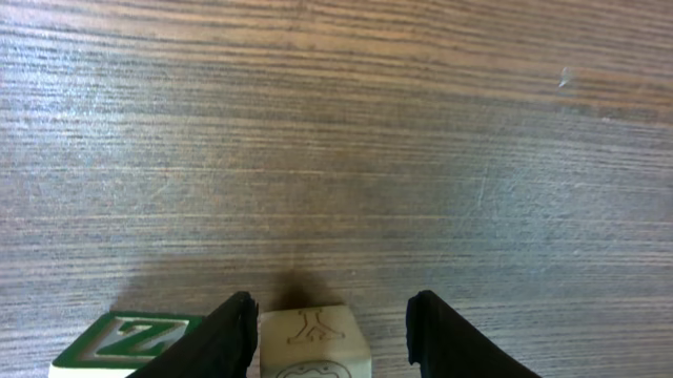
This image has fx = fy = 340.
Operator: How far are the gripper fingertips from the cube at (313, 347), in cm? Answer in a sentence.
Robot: The Euclidean distance from the gripper fingertips to the cube at (313, 347) is 1.2 cm.
